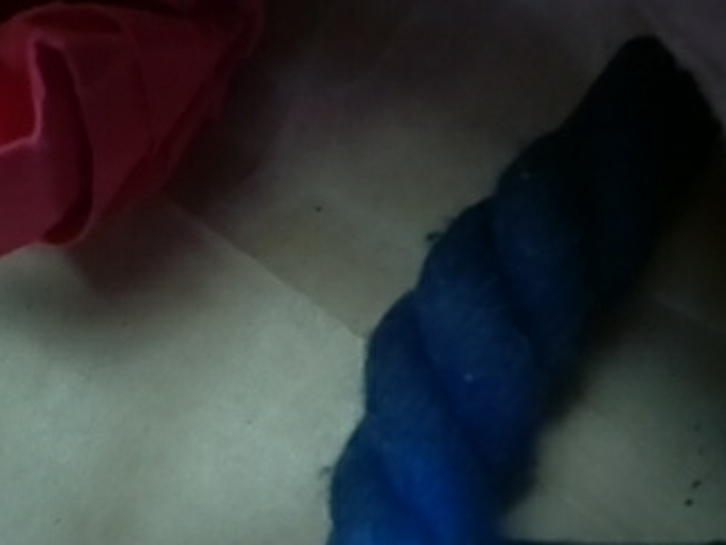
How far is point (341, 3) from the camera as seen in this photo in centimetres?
9.3

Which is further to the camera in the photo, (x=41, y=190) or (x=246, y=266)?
(x=246, y=266)

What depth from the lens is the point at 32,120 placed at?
0.205 feet

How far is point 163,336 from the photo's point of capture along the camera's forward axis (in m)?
0.087

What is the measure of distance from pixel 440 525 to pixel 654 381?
28mm

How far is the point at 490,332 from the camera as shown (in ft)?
0.234

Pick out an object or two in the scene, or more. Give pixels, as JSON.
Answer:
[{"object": "blue rope", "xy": [508, 338]}]

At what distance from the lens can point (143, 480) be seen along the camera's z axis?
8.3cm

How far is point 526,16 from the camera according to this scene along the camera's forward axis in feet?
0.294

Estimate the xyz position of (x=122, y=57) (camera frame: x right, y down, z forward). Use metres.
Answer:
(-0.022, -0.020, 0.068)

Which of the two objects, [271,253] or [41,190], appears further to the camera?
[271,253]

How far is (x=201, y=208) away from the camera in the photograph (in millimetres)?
90

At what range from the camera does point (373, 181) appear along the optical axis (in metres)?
0.088

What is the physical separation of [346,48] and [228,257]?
1.14 inches

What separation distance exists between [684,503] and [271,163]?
6.0 cm

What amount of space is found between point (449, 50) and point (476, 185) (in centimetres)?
1.7

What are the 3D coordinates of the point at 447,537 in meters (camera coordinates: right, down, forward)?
(0.008, 0.026, 0.071)
